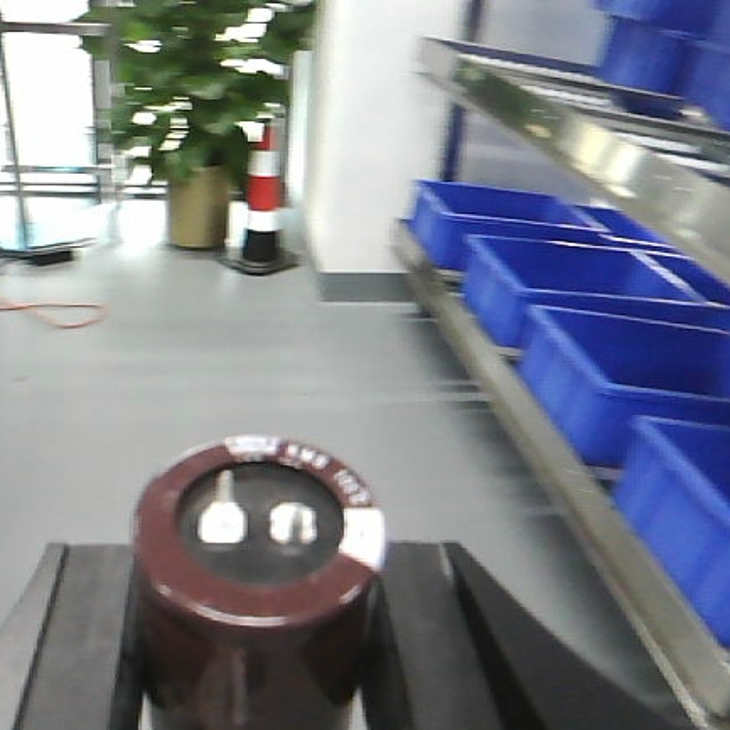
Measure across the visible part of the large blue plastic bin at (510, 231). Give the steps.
True size ~ 49.7 cm
Endpoints: (410, 221), (596, 241)
Apparent size = sqrt((596 - 410)**2 + (241 - 221)**2) = 187 px
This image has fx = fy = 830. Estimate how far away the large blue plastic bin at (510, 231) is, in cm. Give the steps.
Depth = focal length * true size / apparent size = 830 * 49.7 / 187 = 220.6 cm
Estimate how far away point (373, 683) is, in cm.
10.8
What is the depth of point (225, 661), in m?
0.101
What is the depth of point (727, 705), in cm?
108.7
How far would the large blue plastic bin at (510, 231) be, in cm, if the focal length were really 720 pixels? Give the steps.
Depth = focal length * true size / apparent size = 720 * 49.7 / 187 = 191.4 cm
